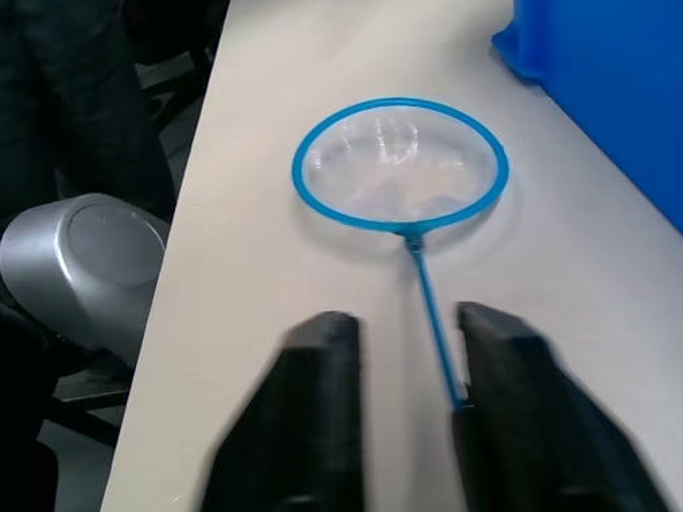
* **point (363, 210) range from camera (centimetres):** 17.2
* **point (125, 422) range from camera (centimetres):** 14.2
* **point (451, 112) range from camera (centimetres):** 18.9
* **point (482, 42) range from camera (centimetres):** 24.2
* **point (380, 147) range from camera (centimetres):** 19.0
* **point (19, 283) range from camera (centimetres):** 29.8
